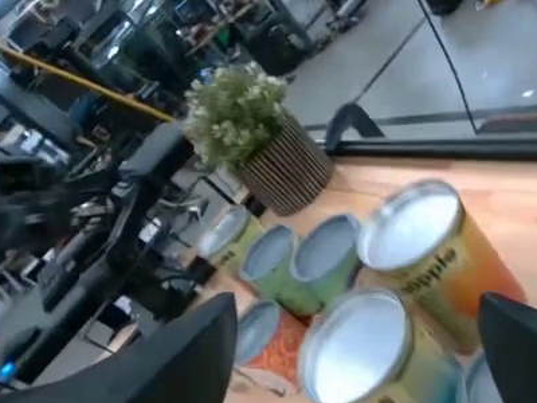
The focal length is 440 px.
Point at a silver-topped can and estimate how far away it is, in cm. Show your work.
Position in the image: (226, 242)
Endpoints: (212, 265), (248, 211)
Span in the image = sqrt((248 - 212)**2 + (265 - 211)**2) = 65 px
Physical span ~ 6.5 cm
Distance = focal length * physical span / span in the image = 440 * 6.5 / 65 = 44.0 cm
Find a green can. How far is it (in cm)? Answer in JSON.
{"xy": [265, 270], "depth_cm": 37.2}
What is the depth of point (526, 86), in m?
2.079
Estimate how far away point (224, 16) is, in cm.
498.6
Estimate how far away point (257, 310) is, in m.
0.388
